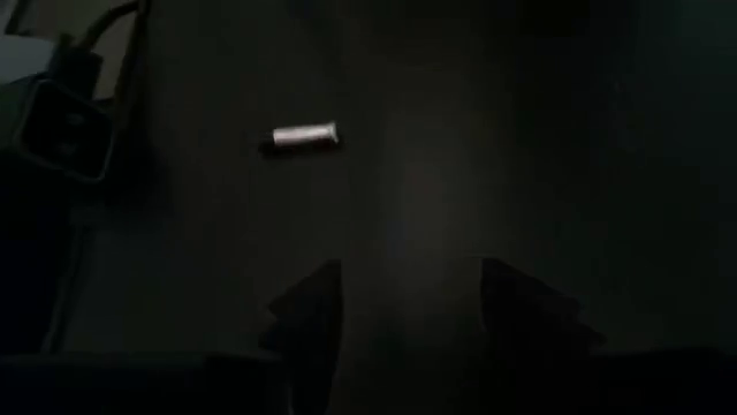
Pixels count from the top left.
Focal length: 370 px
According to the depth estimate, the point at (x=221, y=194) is 19.3 cm from the camera.
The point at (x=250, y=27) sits 23.4 cm from the camera.
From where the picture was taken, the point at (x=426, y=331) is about 14.8 cm away.
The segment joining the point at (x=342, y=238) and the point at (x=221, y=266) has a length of 6.1 cm.
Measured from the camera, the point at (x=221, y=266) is 17.8 cm away.
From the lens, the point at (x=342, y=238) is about 17.0 cm away.
